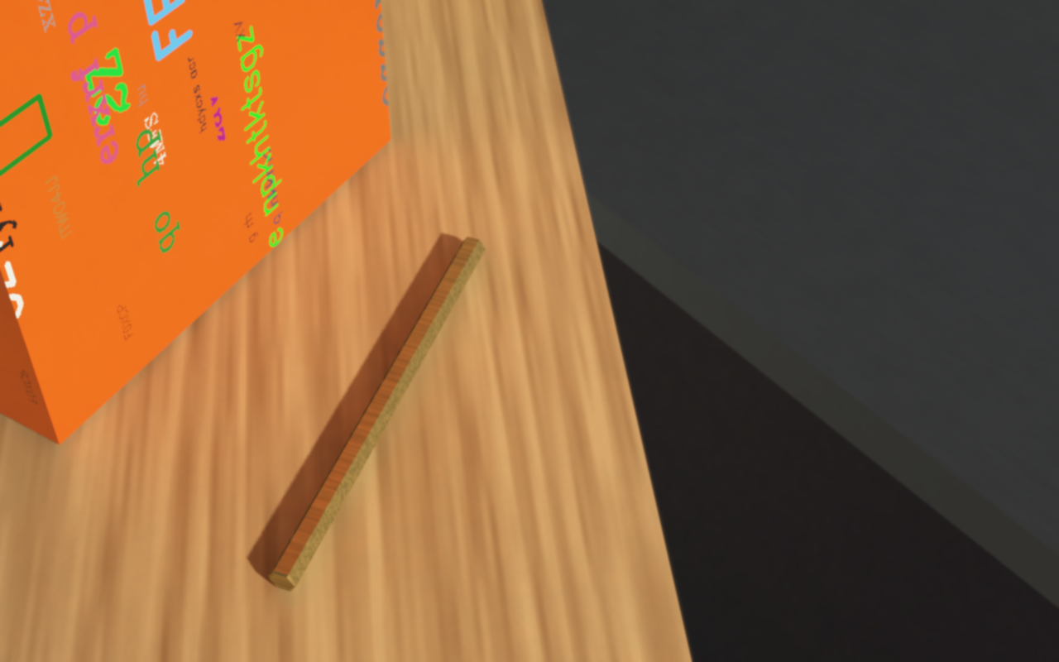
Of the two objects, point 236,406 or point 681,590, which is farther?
point 681,590

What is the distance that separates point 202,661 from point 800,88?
6.628ft

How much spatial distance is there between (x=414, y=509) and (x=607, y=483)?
32 mm

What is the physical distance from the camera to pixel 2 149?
21.3 cm

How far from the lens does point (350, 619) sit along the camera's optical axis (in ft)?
0.749

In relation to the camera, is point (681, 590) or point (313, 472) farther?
point (681, 590)

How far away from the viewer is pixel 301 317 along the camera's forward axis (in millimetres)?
274

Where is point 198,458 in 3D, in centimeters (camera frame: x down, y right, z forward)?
(2.1, -5.5, 25.0)

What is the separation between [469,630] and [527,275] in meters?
0.079

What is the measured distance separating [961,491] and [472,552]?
407mm

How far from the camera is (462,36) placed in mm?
337

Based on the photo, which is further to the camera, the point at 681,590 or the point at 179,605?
the point at 681,590

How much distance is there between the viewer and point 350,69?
0.936 ft

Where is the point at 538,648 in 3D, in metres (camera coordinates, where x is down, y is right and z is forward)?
(0.048, 0.001, 0.225)

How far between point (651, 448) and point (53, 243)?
545mm

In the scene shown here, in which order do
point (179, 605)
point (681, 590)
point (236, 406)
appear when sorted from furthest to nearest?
1. point (681, 590)
2. point (236, 406)
3. point (179, 605)

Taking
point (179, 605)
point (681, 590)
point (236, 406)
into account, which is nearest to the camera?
point (179, 605)

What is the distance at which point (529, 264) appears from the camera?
0.932 ft

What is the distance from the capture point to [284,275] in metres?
0.282

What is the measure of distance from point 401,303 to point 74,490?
68 mm

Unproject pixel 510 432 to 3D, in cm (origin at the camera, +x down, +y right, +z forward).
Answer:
(1.7, -0.3, 25.5)

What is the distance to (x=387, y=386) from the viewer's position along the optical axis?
0.840ft

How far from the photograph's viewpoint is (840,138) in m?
2.074
